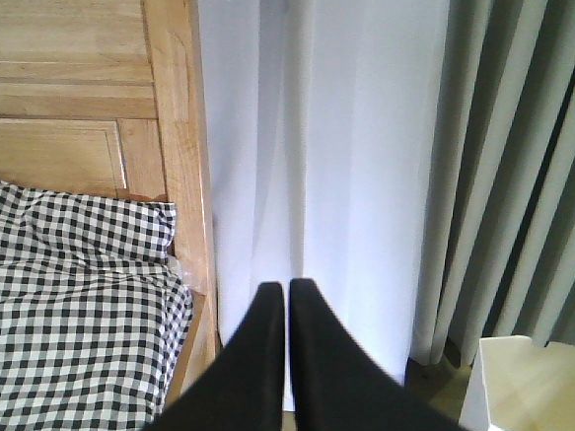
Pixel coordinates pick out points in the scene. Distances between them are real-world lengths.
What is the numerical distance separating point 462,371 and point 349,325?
44.2cm

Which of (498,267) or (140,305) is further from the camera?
(498,267)

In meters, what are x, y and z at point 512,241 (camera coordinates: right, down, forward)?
(0.484, 0.055, 1.069)

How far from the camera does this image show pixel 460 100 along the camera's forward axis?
898 mm

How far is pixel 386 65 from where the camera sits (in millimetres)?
803

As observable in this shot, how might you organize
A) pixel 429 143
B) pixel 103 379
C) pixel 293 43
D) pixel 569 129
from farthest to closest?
pixel 569 129, pixel 429 143, pixel 293 43, pixel 103 379

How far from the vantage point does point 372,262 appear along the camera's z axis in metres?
0.96

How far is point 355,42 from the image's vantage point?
31.18 inches

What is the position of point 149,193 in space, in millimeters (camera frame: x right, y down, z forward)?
(-232, -37, 819)

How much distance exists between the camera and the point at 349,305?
39.27 inches

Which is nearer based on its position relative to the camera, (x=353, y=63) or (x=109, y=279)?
(x=109, y=279)

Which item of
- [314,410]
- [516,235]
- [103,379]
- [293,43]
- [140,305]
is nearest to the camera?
[314,410]

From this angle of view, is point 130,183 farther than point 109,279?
Yes

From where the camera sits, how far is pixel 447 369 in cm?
130.2

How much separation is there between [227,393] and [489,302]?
3.954 ft

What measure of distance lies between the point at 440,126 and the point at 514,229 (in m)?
0.30

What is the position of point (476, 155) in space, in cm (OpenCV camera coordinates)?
(37.4, -11.9, 96.9)

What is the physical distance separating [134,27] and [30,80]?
0.606 ft

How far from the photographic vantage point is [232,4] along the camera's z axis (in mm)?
793

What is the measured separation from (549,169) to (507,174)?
81mm

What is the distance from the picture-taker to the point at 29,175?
31.38 inches

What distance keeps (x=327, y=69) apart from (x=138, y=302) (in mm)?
458

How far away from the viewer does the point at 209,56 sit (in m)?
0.82
